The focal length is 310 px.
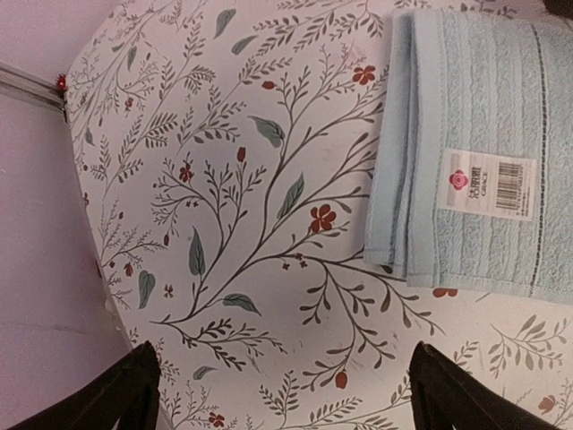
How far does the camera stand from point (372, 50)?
0.167m

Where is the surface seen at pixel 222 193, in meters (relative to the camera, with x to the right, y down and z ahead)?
(-0.040, -0.011, 0.198)

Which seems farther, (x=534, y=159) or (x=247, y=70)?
(x=247, y=70)

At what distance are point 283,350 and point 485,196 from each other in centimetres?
14.0

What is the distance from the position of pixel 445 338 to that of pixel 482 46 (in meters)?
0.154

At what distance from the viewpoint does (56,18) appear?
281 mm

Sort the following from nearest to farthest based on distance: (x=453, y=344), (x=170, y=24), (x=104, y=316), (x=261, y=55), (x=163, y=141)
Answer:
1. (x=453, y=344)
2. (x=261, y=55)
3. (x=163, y=141)
4. (x=170, y=24)
5. (x=104, y=316)

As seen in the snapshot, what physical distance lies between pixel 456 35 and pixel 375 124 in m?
0.069

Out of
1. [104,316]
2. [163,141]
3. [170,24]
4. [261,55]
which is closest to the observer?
[261,55]

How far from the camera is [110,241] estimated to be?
0.793 ft

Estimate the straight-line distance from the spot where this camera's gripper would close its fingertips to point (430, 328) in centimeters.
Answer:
9.0

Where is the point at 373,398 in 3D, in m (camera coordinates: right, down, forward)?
(0.051, 0.106, 0.145)

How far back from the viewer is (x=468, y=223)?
127mm

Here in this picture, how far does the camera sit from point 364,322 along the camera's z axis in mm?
154

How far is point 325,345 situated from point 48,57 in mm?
506

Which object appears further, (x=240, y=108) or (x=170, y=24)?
(x=170, y=24)

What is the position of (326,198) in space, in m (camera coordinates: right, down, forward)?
(0.024, -0.007, 0.170)

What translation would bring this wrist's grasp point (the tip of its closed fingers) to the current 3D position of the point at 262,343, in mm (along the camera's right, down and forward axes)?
(-13, 30, 82)

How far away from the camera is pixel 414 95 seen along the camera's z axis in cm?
14.0

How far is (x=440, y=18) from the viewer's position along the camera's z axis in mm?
124

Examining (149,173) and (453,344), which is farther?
(149,173)

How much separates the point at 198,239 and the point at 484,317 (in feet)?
0.597

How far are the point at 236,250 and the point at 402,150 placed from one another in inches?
4.50

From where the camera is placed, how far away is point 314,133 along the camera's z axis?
0.177 meters

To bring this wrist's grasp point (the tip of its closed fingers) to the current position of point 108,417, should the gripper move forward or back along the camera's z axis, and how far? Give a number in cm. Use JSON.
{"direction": "back", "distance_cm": 3.5}

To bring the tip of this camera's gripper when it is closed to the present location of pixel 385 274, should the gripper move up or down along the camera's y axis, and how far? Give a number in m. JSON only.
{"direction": "up", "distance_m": 0.018}

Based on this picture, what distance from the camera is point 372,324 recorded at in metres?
0.152
